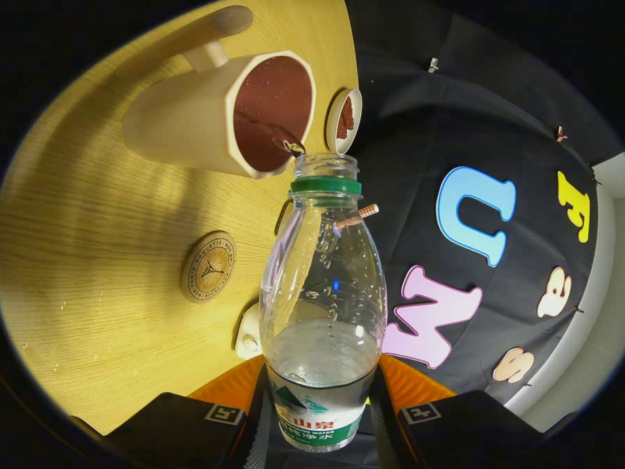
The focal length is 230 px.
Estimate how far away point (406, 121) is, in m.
0.617
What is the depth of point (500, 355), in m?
0.583
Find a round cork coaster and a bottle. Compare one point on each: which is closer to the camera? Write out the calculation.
Round cork coaster: at (208, 267), depth ≈ 24.4 cm
Bottle: at (323, 298), depth ≈ 8.6 cm
Depths: 8.6 < 24.4
Answer: bottle
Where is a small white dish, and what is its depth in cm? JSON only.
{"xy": [345, 119], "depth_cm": 46.0}
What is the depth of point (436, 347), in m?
0.617
